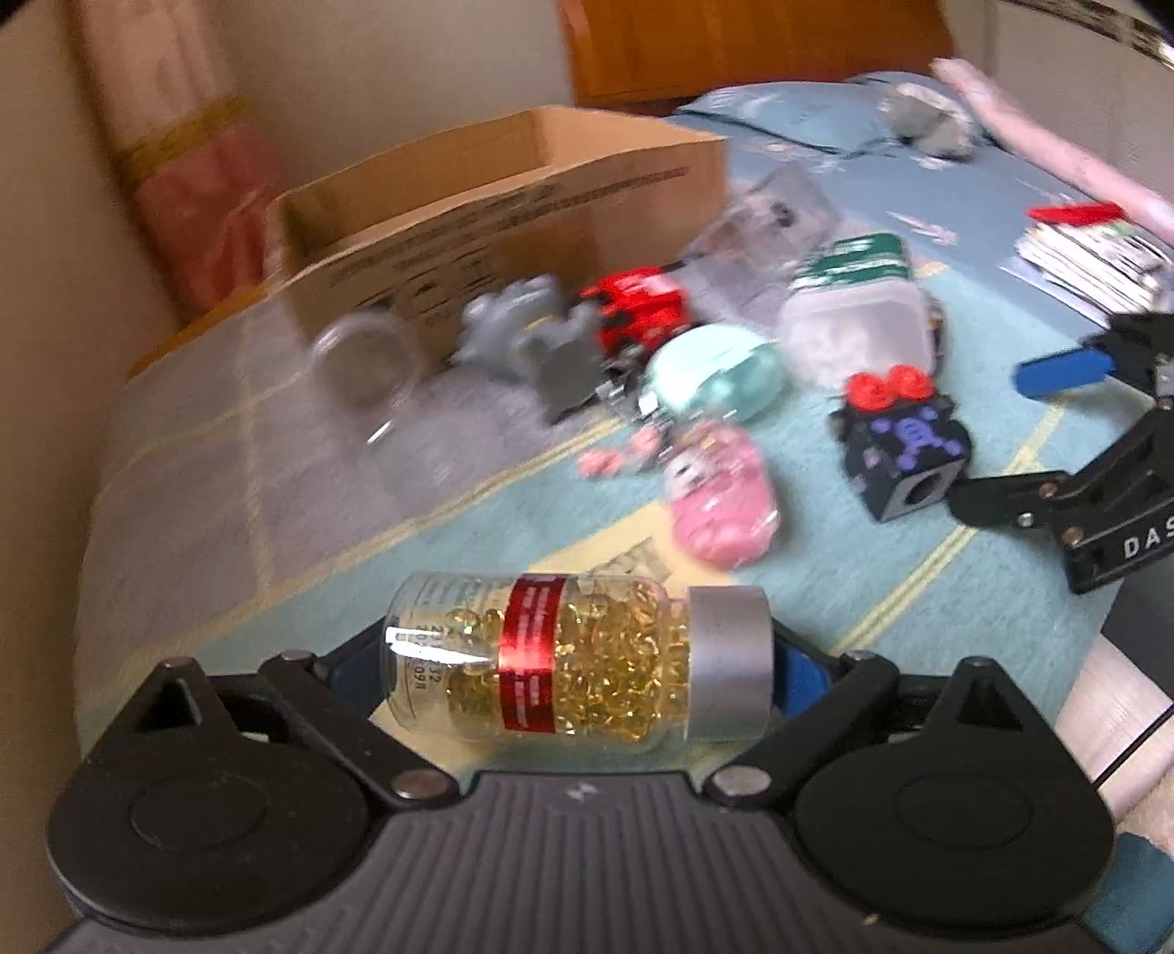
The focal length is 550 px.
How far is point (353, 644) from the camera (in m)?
0.11
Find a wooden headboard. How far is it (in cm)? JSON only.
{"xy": [633, 51], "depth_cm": 89.0}
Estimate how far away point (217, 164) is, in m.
0.57
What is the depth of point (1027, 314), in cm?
25.3
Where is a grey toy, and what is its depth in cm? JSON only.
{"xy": [519, 336], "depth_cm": 20.4}
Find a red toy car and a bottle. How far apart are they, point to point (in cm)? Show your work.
Red toy car: pixel (642, 306), depth ≈ 23.2 cm
Bottle: pixel (596, 660), depth ≈ 11.5 cm
Difference in the image plane ≈ 12.2 cm
Depth difference = 23.2 - 11.5 = 11.7 cm
Straight-line distance = √(difference in the image plane² + depth difference²) = √(12.2² + 11.7²) = 16.9 cm
